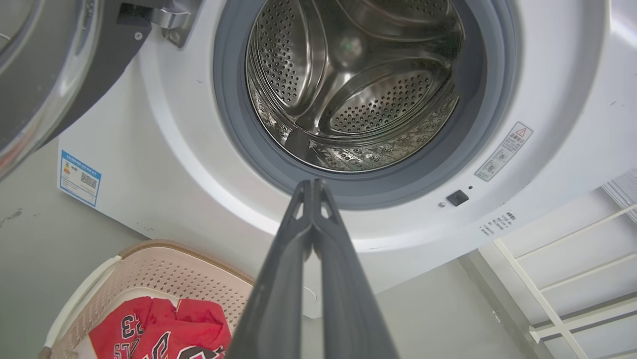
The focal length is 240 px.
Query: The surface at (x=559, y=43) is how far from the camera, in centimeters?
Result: Its depth is about 22.9 cm.
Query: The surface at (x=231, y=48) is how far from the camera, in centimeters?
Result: Its depth is about 27.5 cm.
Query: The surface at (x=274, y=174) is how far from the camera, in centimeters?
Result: Its depth is about 37.3 cm.
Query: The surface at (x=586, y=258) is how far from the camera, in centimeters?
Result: Its depth is about 168.4 cm.
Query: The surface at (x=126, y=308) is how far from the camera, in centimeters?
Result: Its depth is about 37.5 cm.
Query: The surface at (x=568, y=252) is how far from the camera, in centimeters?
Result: Its depth is about 171.3 cm.
